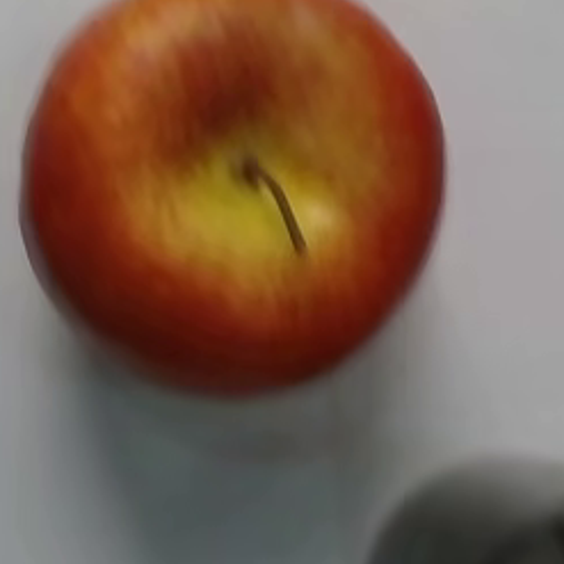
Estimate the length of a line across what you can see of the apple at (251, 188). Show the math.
Actual size ~ 7.4 cm
Opposite edges: (53, 62), (408, 288)
Size in pixels = sqrt((408 - 53)**2 + (288 - 62)**2) = 421 px
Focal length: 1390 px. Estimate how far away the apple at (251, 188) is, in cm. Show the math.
Distance from the camera = focal length * actual size / size in pixels = 1390 * 7.4 / 421 = 24.4 cm
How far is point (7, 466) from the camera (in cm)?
30.9
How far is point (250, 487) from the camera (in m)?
0.31
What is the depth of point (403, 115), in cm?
24.1
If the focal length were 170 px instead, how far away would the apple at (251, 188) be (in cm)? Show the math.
Distance from the camera = focal length * actual size / size in pixels = 170 * 7.4 / 421 = 3.0 cm
